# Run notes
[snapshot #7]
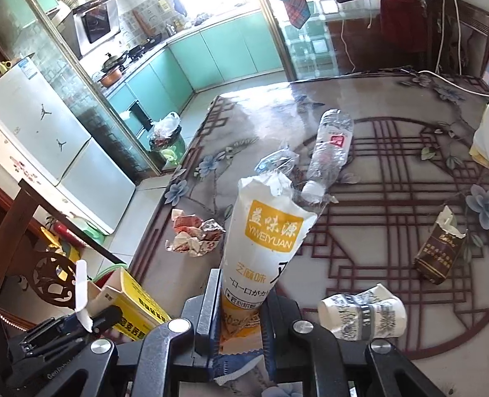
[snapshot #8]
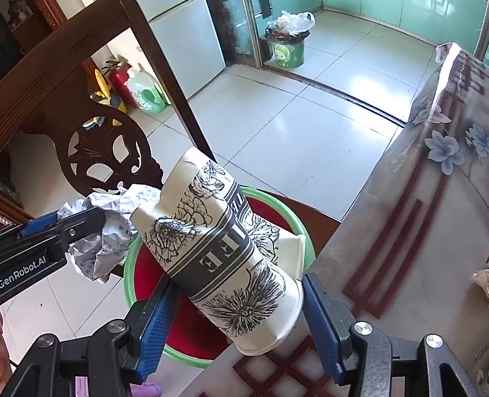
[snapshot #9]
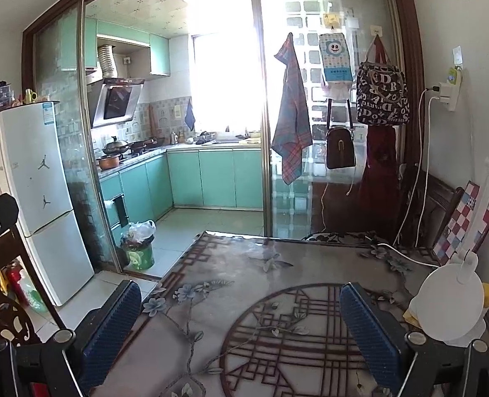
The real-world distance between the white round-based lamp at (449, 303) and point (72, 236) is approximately two thousand one hundred one millimetres.
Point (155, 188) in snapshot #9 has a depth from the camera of two thousand seven hundred twenty-six millimetres.
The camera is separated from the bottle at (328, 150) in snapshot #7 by three hundred seventy-one millimetres.
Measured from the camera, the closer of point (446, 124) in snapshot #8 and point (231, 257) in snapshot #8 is point (231, 257) in snapshot #8.
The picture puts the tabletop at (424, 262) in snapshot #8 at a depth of one hundred eighty-four millimetres.
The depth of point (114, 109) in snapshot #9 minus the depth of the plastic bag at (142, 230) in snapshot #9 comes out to five hundred sixty-eight millimetres.
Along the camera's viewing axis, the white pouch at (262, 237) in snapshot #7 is eighty-one millimetres out.
